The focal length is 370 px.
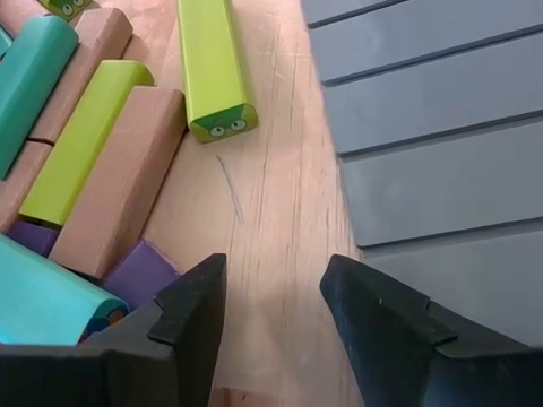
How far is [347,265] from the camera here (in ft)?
0.321

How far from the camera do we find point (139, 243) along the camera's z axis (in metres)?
0.120

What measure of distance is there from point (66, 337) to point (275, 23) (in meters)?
0.146

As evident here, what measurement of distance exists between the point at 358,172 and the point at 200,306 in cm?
7.2

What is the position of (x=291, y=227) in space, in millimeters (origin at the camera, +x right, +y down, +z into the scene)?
(6, 8, 122)

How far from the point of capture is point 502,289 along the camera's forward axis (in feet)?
0.325

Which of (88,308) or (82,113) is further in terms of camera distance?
(82,113)

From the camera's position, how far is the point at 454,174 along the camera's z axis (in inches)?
4.48

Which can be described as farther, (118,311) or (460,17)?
(460,17)

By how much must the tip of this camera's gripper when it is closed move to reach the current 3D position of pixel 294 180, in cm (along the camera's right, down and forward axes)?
(0.6, -2.8, 2.0)

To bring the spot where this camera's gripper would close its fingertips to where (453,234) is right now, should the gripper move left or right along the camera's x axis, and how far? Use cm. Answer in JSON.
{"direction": "right", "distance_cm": 5.0}

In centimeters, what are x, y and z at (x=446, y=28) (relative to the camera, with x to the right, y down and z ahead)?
(6.2, -6.3, 13.6)

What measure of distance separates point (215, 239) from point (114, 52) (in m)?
0.114

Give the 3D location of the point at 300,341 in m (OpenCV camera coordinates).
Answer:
(0.008, 0.040, 0.107)

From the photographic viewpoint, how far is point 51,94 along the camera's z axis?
16.3 cm

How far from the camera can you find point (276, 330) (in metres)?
0.109

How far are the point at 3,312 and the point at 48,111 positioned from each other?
0.097 metres

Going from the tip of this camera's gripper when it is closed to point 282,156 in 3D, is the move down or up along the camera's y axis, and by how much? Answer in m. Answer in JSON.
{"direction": "up", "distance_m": 0.037}

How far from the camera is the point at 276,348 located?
0.107 m

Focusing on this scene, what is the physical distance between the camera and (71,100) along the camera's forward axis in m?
0.159

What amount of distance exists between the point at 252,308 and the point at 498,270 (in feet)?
0.225

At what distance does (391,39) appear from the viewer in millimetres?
139

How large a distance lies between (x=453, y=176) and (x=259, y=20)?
0.108 m

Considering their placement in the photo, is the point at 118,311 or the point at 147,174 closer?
the point at 118,311

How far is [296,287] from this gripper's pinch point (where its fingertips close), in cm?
0.9
